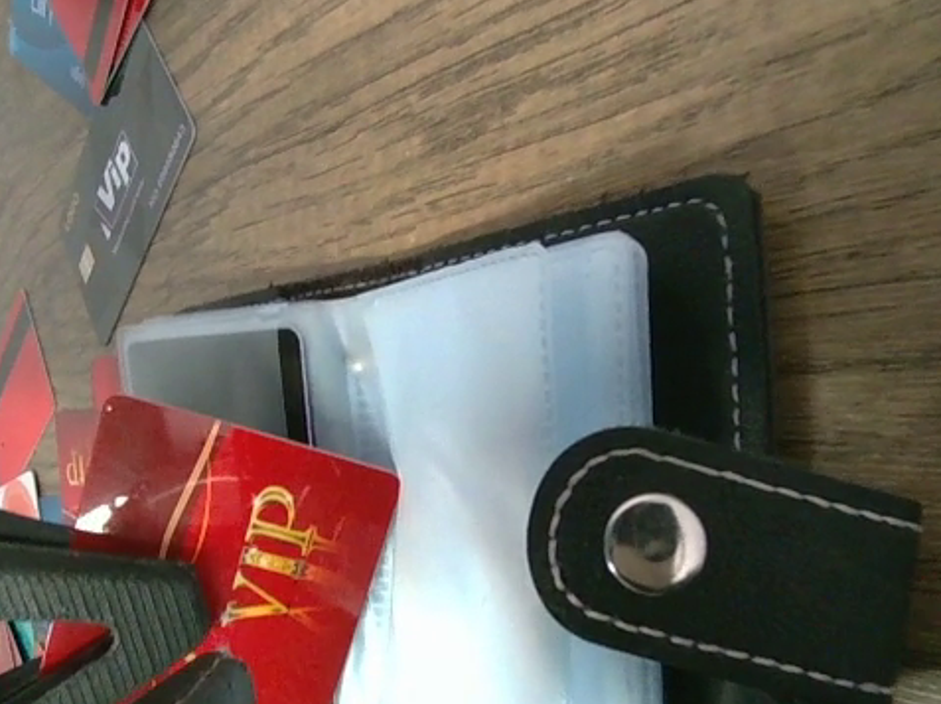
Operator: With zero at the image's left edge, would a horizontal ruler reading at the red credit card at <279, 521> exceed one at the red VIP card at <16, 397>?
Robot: yes
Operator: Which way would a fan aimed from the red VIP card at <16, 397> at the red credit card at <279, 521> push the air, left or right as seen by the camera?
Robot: right
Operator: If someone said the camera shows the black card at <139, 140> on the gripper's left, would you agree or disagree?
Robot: agree
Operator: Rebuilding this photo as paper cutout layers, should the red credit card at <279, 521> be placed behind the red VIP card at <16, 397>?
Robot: no
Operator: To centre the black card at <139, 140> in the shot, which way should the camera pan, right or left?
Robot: left
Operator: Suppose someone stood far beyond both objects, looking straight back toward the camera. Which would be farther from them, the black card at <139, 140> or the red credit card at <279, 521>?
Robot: the red credit card
